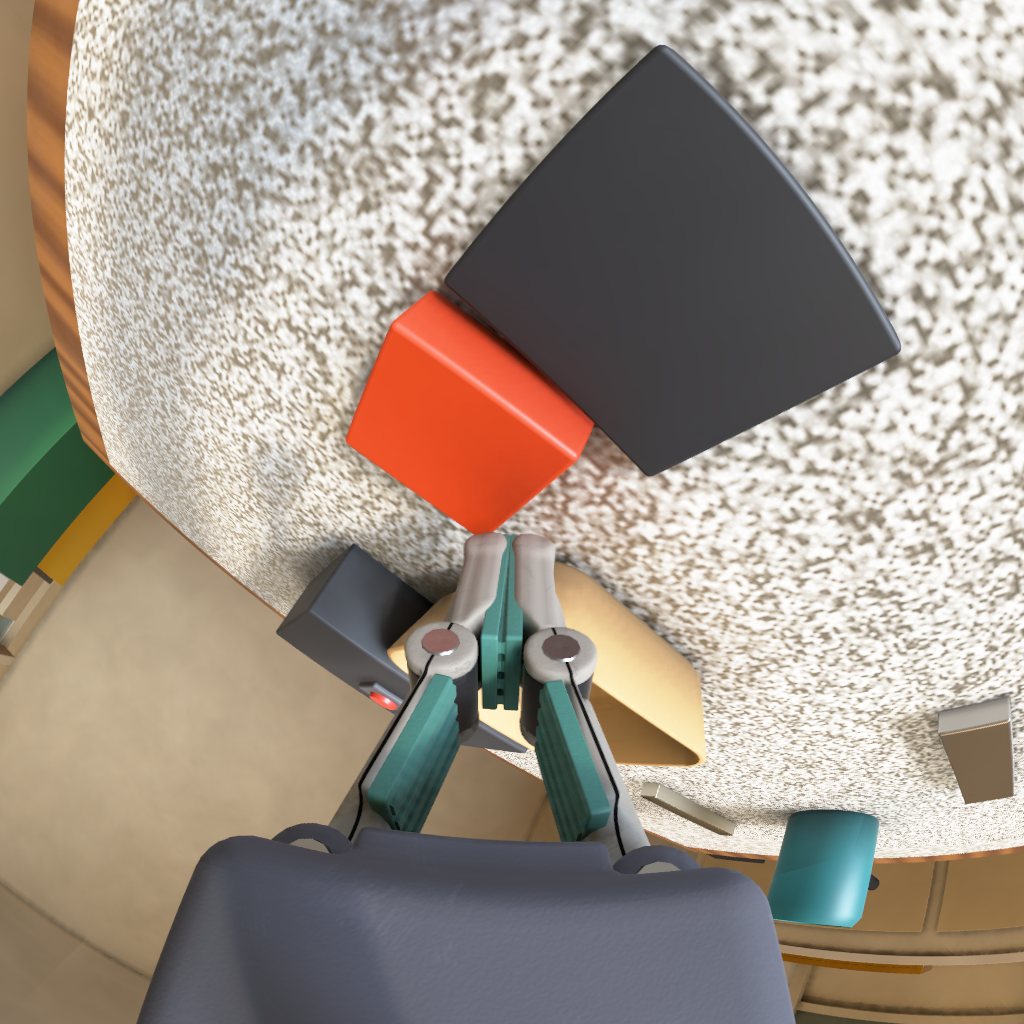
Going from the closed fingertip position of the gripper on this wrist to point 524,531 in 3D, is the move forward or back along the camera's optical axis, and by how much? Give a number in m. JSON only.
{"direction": "forward", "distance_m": 0.065}

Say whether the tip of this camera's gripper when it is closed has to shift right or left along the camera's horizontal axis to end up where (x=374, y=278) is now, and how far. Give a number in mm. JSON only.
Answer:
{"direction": "left", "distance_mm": 40}

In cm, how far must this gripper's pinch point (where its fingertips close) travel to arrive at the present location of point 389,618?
15.6

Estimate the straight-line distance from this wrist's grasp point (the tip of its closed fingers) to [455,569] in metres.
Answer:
0.115

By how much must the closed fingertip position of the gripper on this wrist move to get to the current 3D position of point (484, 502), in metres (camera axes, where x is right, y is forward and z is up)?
(-0.007, 0.023, 0.026)

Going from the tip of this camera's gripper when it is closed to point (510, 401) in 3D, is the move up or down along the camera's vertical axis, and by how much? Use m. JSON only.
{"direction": "up", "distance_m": 0.051}

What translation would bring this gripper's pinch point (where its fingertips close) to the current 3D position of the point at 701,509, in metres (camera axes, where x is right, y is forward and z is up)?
(0.061, 0.018, 0.024)

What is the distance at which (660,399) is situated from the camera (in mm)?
120

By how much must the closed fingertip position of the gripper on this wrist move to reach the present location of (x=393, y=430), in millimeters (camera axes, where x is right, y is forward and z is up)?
(-35, 14, 48)

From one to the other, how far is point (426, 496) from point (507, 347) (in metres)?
0.060

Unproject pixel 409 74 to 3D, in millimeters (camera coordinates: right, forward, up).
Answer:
(-24, 84, 102)

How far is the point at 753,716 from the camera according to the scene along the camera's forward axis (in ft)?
0.797

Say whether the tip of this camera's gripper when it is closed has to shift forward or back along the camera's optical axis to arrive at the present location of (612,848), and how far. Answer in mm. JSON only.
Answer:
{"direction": "back", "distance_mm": 68}

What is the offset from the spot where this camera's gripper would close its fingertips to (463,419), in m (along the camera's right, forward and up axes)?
(-0.012, -0.001, 0.048)

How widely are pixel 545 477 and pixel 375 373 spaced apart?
0.056m

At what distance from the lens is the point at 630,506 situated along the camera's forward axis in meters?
0.164

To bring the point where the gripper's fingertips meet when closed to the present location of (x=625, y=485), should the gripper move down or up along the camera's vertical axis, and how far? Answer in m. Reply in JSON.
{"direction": "up", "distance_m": 0.031}

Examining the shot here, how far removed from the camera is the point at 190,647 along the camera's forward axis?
234.9 centimetres

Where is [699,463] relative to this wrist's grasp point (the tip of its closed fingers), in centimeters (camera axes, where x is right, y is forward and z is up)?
(5.6, 0.5, 3.7)

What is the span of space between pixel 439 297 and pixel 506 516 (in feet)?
0.228
